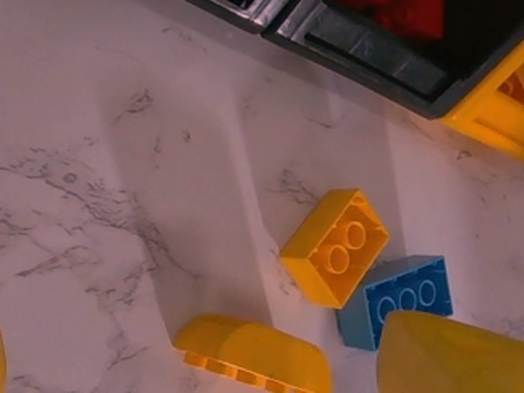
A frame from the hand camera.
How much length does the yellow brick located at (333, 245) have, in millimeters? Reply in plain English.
The longest visible dimension of the yellow brick located at (333, 245) is 53 millimeters.

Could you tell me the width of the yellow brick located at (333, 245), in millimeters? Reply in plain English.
The physical width of the yellow brick located at (333, 245) comes out to 38 millimeters.

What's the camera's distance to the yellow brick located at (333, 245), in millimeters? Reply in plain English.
The depth at the yellow brick located at (333, 245) is 290 millimeters.

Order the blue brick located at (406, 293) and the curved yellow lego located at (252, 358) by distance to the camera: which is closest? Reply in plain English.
Comparing the blue brick located at (406, 293) with the curved yellow lego located at (252, 358), the nearer to the camera is the curved yellow lego.

